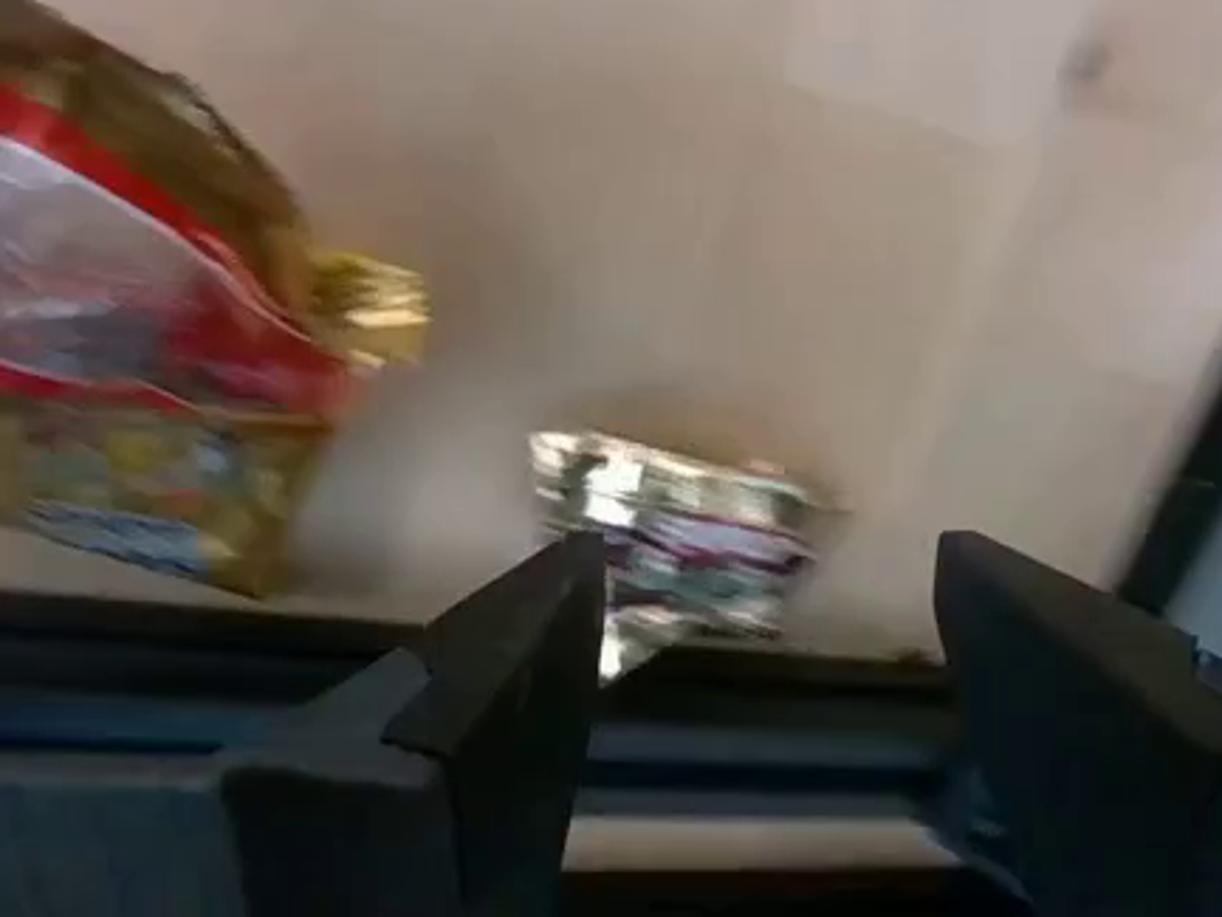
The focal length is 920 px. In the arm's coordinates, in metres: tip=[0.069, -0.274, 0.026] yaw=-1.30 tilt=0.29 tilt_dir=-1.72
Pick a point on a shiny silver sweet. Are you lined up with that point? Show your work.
Shiny silver sweet: pixel (681, 537)
Going straight down, the gripper lands at: (701, 432)
Gap right in the picture ≈ -0.004 m
Gap up in the picture ≈ -0.017 m
Picture right, in the arm's axes = (cos(yaw), sin(yaw)) = (cos(-1.30), sin(-1.30)) = (0.267, -0.964)
Picture up, in the arm's axes = (-sin(yaw), cos(yaw)) = (0.964, 0.267)
Move = gap right * picture right + gap up * picture up = -0.004 * (0.267, -0.964) + (-0.017) * (0.964, 0.267) = (-0.017, -0.001) m
Goal = tip + move = (0.069, -0.274) + (-0.017, -0.001) = (0.052, -0.275) m
Length of the move = sqrt((-0.017)^2 + (-0.001)^2) = 0.017 m
Lined up (within 0.02 m)? 0.017 < 0.02, so yes
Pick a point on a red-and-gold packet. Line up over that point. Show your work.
Red-and-gold packet: pixel (60, 325)
Going straight down, the gripper lands at: (701, 432)
Gap right in the picture ≈ -0.078 m
Gap up in the picture ≈ 0.030 m
Picture right, in the arm's axes = (cos(yaw), sin(yaw)) = (cos(-1.30), sin(-1.30)) = (0.267, -0.964)
Picture up, in the arm's axes = (-sin(yaw), cos(yaw)) = (0.964, 0.267)
Move = gap right * picture right + gap up * picture up = -0.078 * (0.267, -0.964) + 0.030 * (0.964, 0.267) = (0.008, 0.083) m
Goal = tip + move = (0.069, -0.274) + (0.008, 0.083) = (0.077, -0.191) m
Length of the move = sqrt(0.008^2 + 0.083^2) = 0.083 m
Already lined up (within 0.02 m)? 0.083 >= 0.02, so no
